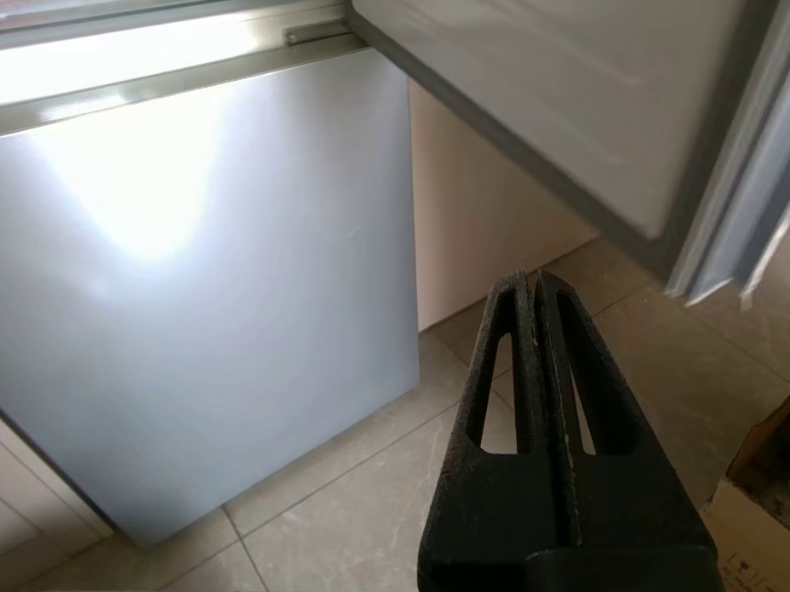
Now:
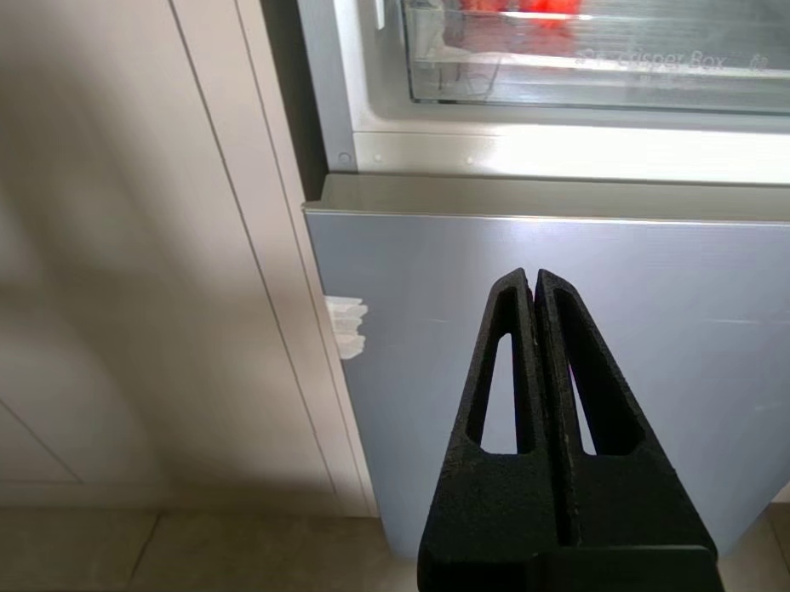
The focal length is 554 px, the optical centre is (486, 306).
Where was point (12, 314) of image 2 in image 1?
out of view
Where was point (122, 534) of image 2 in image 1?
out of view
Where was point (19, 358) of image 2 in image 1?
out of view
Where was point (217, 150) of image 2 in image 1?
out of view
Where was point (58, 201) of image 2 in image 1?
out of view
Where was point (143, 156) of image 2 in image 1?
out of view
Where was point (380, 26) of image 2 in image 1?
out of view
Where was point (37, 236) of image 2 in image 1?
out of view
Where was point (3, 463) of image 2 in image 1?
out of view
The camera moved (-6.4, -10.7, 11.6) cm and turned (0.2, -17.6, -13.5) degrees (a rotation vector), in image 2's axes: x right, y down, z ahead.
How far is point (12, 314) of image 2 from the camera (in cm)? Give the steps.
Same point in image 1: out of view, so can't triangulate
Depth by eye ≈ 65.7 cm
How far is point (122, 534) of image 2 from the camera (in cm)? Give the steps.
Same point in image 1: out of view, so can't triangulate
Depth by eye ≈ 97.4 cm
